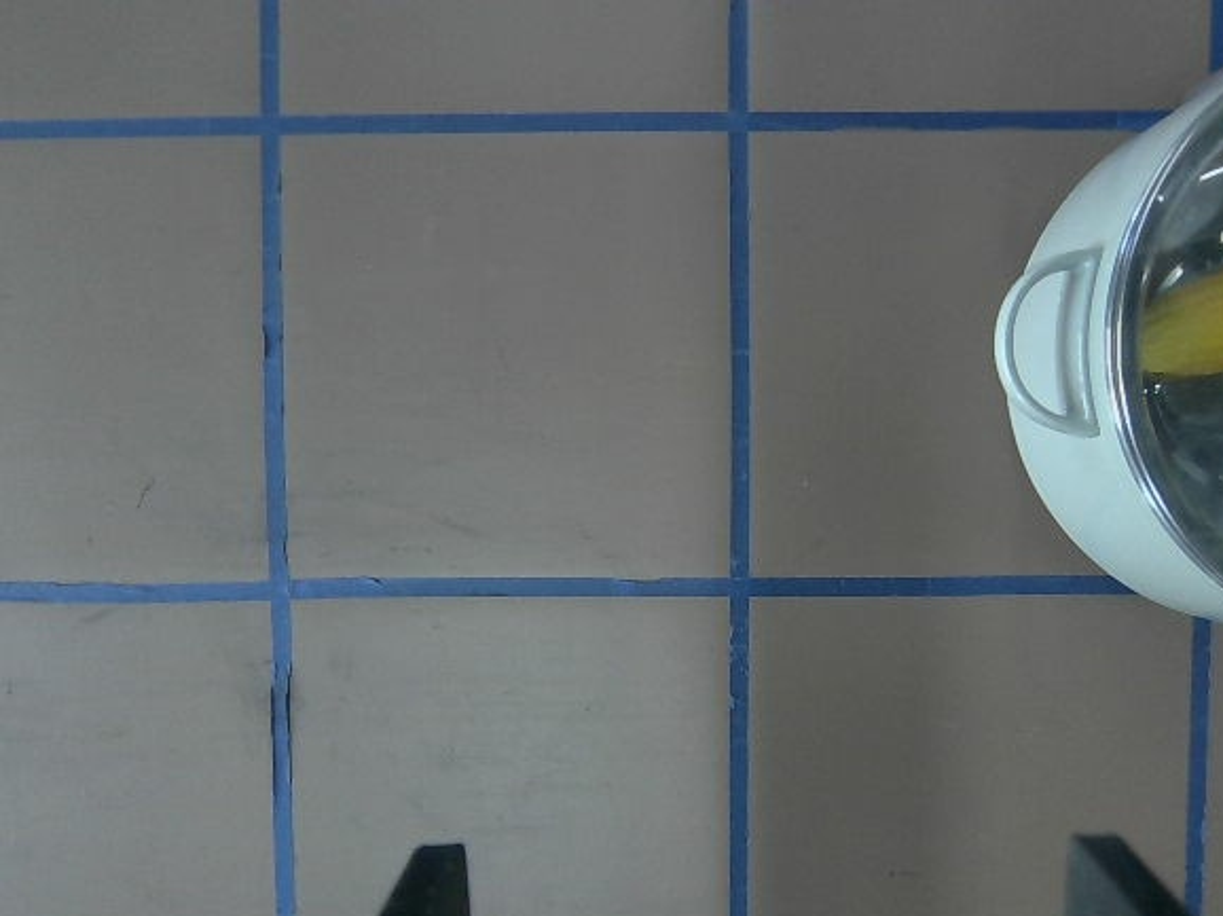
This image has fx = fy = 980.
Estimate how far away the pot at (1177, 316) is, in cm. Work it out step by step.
True size ≈ 20.4 cm
Edges: (1174, 113), (1174, 608)
Size in the image = 608 - 113 = 495 px
Depth = focal length * true size / size in the image = 980 * 20.4 / 495 = 40.4 cm
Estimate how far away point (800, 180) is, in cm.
49.7
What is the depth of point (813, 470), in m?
0.505
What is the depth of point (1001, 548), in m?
0.506
